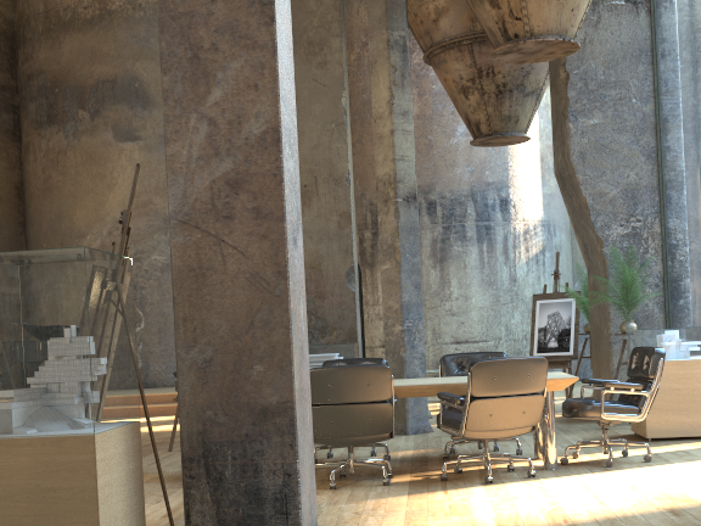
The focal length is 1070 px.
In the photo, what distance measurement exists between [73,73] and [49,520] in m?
16.2

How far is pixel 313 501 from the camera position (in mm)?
5956

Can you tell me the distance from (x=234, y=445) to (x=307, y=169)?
24.2ft

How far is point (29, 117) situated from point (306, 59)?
962cm

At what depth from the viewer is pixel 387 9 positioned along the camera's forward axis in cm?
1170

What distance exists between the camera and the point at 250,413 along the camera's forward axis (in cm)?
546

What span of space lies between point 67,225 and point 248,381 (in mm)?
14964

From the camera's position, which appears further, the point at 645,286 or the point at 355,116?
the point at 355,116

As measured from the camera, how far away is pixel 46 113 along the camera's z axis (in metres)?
20.0

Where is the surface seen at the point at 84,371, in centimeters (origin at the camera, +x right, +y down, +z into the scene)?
(-728, 298, 2889)

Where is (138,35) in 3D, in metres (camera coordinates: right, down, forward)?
(-3.84, -4.07, 19.53)

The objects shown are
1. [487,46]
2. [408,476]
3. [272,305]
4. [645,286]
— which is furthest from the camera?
[487,46]

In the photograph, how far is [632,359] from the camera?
8.70m

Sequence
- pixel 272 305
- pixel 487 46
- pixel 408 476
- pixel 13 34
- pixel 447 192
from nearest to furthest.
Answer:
1. pixel 272 305
2. pixel 408 476
3. pixel 487 46
4. pixel 447 192
5. pixel 13 34

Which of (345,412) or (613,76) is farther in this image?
(613,76)

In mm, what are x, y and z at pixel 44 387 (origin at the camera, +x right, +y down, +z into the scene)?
(-8258, 3364, 28415)

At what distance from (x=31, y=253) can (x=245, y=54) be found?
34.0 m

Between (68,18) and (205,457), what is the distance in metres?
15.9

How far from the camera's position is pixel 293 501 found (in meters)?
5.42

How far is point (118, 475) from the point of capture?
4884mm

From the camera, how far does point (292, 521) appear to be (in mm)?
5405

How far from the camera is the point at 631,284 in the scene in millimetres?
11032

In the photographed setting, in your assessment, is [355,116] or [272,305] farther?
[355,116]
